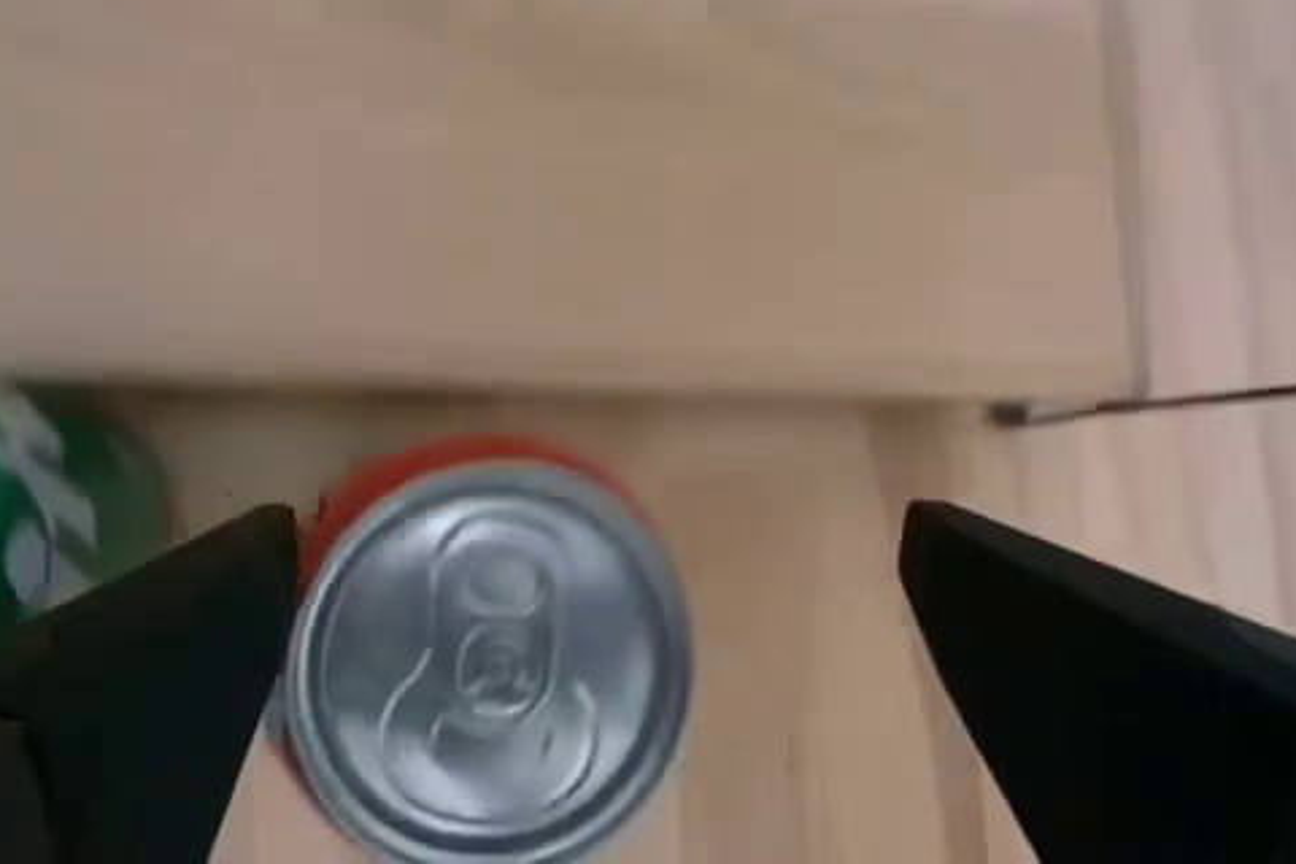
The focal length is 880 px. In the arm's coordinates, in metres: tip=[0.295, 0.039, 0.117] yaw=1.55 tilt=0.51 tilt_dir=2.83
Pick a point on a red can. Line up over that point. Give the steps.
Red can: at (487, 649)
Spot straight below the gripper: (589, 529)
Offset right in the picture ≈ -0.014 m
Offset up in the picture ≈ -0.016 m
Picture right, in the arm's axes = (cos(yaw), sin(yaw)) = (cos(1.55), sin(1.55)) = (0.021, 1.000)
Picture up, in the arm's axes = (-sin(yaw), cos(yaw)) = (-1.000, 0.021)
Move = offset right * picture right + offset up * picture up = -0.014 * (0.021, 1.000) + (-0.016) * (-1.000, 0.021) = (0.016, -0.014) m
New position = tip + move = (0.295, 0.039) + (0.016, -0.014) = (0.311, 0.025) m
Length of the move = sqrt(0.016^2 + (-0.014)^2) = 0.021 m
Lined up already (within 0.02 m)? 0.021 >= 0.02, so no
